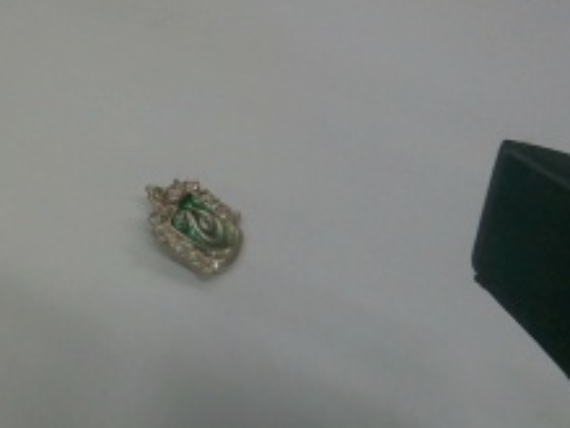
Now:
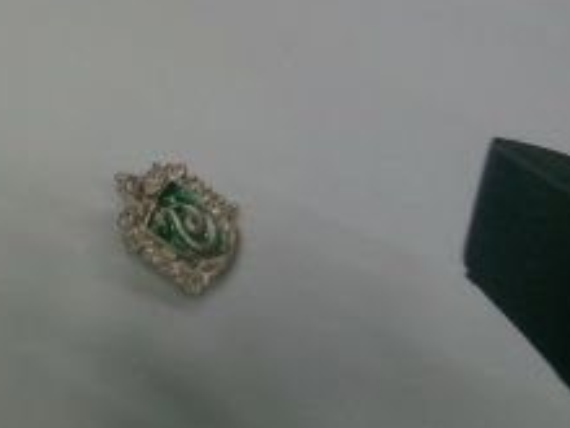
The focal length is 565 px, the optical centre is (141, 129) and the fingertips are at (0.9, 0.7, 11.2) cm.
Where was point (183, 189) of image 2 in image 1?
[197, 199]
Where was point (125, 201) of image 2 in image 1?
[153, 205]
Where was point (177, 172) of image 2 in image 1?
[192, 186]
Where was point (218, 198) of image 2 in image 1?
[225, 207]
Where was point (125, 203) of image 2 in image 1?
[153, 207]
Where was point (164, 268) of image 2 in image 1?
[184, 255]
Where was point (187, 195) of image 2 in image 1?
[201, 203]
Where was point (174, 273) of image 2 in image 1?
[192, 259]
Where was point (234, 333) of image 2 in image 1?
[239, 305]
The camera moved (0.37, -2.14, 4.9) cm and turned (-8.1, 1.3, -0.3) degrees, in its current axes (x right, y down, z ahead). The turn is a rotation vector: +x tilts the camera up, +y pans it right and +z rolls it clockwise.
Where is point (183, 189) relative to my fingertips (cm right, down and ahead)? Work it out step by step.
Match in image 1: (197, 199)
Lens distortion: small
Without the rotation = (197, 199) rotated by (8.1, -1.3, 0.3) degrees = (184, 119)
Parallax in y = 119 − 189 = -70 px
Pixels from centre = 119 − 129 = -10 px
Depth = (focal length × move down − pixels from centre × move ahead) ÷ parallax = (565 × (-2.14) − (-10) × 4.9) ÷ (-70) = (-1209.1 − (-49)) ÷ (-70) = -1160.1 ÷ (-70) = 16.6 cm
Right of the camera = (x − centre x) × depth ÷ focal length = (183 − 141) × 16.6 ÷ 565 = 1.2 cm
Down from the camera = (y − centre y) × depth ÷ focal length = (189 − 129) × 16.6 ÷ 565 = 1.8 cm
From the fingertips = (right, down, depth) − fingertips = (1.2, 1.8, 16.6) − (0.9, 0.7, 11.2) = (0.3, 1.1, 5.4) cm
Between the fingers? no
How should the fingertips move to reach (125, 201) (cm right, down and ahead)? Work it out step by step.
Match in image 1: (153, 205)
Lens distortion: small
Without the rotation = (153, 205) rotated by (8.1, -1.3, 0.3) degrees = (140, 125)
Parallax in y = 125 − 201 = -76 px
Pixels from centre = 125 − 129 = -4 px
Depth = (focal length × move down − pixels from centre × move ahead) ÷ parallax = (565 × (-2.14) − (-4) × 4.9) ÷ (-76) = (-1209.1 − (-19.6)) ÷ (-76) = -1189.5 ÷ (-76) = 15.7 cm
Right of the camera = (x − centre x) × depth ÷ focal length = (125 − 141) × 15.7 ÷ 565 = -0.4 cm
Down from the camera = (y − centre y) × depth ÷ focal length = (201 − 129) × 15.7 ÷ 565 = 2.0 cm
From the fingertips = (right, down, depth) − fingertips = (-0.4, 2.0, 15.7) − (0.9, 0.7, 11.2) = (-1.3, 1.3, 4.5) cm
Between the fingers? no
